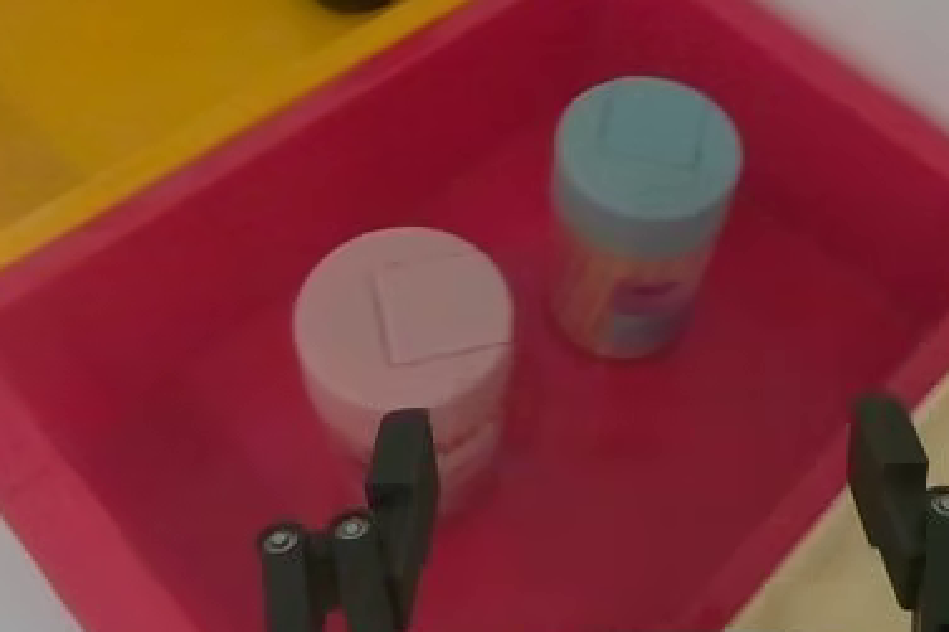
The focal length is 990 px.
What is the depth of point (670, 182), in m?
0.255
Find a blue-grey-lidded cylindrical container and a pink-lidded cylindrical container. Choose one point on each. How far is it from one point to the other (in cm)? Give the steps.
Blue-grey-lidded cylindrical container: pixel (645, 147), depth ≈ 26.0 cm
Pink-lidded cylindrical container: pixel (406, 310), depth ≈ 22.5 cm
Difference in the image plane ≈ 6.8 cm
Depth difference = 26.0 - 22.5 = 3.5 cm
Total distance = √(difference in the image plane² + depth difference²) = √(6.8² + 3.5²) = 7.6 cm
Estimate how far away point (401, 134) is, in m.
0.306
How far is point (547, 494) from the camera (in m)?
0.286
